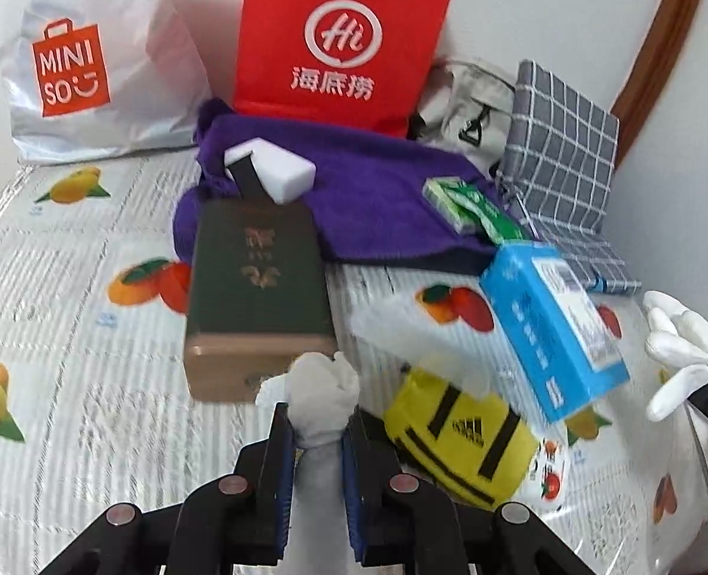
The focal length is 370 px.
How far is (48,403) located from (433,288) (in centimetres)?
31.9

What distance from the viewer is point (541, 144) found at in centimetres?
41.4

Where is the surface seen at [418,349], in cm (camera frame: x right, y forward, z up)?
(5.0, 27.7, -4.7)

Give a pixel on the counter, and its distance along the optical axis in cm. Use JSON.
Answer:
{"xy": [42, 336], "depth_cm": 18.7}

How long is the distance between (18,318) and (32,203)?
151 mm

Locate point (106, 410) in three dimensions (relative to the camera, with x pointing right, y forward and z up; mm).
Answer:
(-149, 175, -73)

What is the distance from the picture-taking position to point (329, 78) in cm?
38.1

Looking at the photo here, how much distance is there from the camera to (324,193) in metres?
0.368

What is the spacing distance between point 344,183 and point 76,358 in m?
0.314

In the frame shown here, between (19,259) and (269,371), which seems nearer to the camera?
(269,371)

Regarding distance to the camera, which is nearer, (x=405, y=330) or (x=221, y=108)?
(x=405, y=330)

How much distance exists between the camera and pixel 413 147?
1.493ft

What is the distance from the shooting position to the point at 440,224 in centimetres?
38.8

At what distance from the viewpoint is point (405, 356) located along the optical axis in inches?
10.61

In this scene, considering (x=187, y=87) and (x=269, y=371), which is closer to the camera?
(x=269, y=371)

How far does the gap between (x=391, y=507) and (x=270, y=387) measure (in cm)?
7.2

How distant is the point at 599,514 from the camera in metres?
0.216

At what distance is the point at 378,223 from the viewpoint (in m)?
0.357
